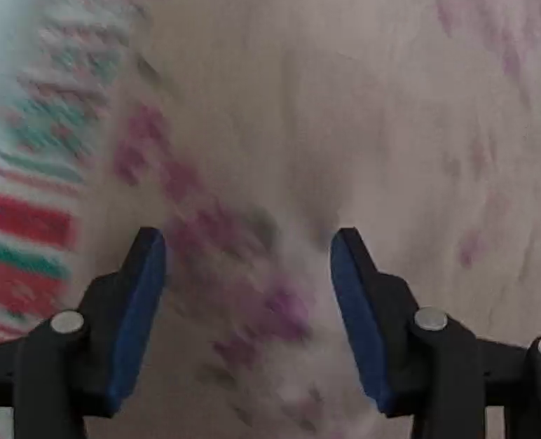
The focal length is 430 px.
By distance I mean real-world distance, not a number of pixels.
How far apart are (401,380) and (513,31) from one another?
20.0 cm

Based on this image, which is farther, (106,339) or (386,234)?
(386,234)

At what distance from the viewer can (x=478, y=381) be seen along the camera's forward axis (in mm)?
68

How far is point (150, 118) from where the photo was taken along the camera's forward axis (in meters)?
0.145

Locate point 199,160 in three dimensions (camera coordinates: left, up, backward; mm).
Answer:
(24, 20, -144)

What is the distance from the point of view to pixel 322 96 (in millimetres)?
158

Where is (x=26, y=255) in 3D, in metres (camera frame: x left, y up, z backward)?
(0.082, -0.015, -0.130)

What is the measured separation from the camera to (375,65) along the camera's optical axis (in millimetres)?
167

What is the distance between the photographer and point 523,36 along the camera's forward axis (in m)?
0.189

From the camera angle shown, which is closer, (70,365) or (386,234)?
(70,365)

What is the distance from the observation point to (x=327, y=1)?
16.7 centimetres

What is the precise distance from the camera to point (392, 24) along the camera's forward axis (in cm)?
17.2

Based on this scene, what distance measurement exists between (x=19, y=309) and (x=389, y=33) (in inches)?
7.26

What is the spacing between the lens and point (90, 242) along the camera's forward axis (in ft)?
0.442

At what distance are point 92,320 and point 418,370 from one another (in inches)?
2.57

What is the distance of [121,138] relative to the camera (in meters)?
0.142

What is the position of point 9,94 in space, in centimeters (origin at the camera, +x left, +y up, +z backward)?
(10.0, 4.4, -13.8)

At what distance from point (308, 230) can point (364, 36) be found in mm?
87

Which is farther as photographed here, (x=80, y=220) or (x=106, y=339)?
(x=80, y=220)

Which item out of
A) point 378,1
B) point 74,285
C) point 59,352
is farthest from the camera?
point 378,1

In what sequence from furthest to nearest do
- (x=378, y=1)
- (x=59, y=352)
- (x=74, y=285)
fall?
(x=378, y=1) → (x=74, y=285) → (x=59, y=352)

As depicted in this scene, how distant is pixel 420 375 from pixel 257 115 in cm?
10.7

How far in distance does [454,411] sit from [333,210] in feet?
0.313
